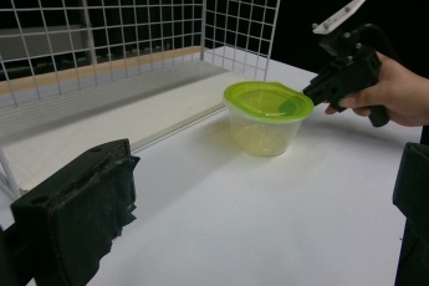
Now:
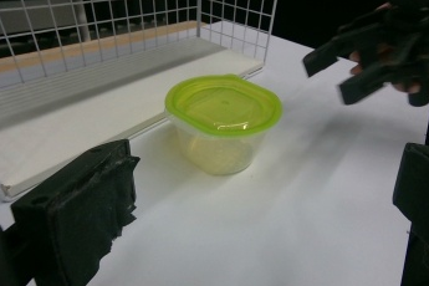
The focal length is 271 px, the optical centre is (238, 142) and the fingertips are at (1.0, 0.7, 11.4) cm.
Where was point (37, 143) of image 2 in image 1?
[53, 153]
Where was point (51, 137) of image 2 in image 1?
[66, 147]
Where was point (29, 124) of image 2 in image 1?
[45, 136]
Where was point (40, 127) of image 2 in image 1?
[55, 138]
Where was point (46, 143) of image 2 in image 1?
[61, 153]
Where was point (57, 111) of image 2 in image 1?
[72, 124]
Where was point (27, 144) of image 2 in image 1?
[44, 154]
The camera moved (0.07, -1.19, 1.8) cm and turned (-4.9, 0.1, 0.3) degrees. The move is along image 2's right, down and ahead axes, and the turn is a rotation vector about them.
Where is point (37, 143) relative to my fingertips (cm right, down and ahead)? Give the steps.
In image 1: (53, 153)
Lens distortion: small
Without the rotation = (53, 153) rotated by (4.9, -0.1, -0.3) degrees = (52, 131)
Shift in x = 52 - 37 = 15 px
Pixels from centre = 52 - 238 = -186 px
Depth = (focal length * move right - pixels from centre * move ahead) / shift = (271 * 0.07 - (-186) * 1.8) / 15 = (18.97 - (-334.8)) / 15 = 353.77 / 15 = 23.6 cm
Right of the camera ~ -17.7 cm
Down from the camera ~ 0.1 cm
From the fingertips = (right, down, depth) - fingertips = (-17.7, 0.1, 23.6) - (1.0, 0.7, 11.4) = (-18.7, -0.6, 12.2) cm
Would the fingertips close on that exact spot? no
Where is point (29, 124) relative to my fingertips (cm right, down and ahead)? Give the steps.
In image 1: (45, 136)
Lens distortion: small
Without the rotation = (45, 136) rotated by (4.9, -0.1, -0.3) degrees = (43, 114)
Shift in x = 43 - 29 = 14 px
Pixels from centre = 43 - 238 = -195 px
Depth = (focal length * move right - pixels from centre * move ahead) / shift = (271 * 0.07 - (-195) * 1.8) / 14 = (18.97 - (-351)) / 14 = 369.97 / 14 = 26.4 cm
Right of the camera ~ -20.7 cm
Down from the camera ~ -1.7 cm
From the fingertips = (right, down, depth) - fingertips = (-20.7, -1.7, 26.4) - (1.0, 0.7, 11.4) = (-21.7, -2.4, 15.0) cm
Would the fingertips close on that exact spot? no
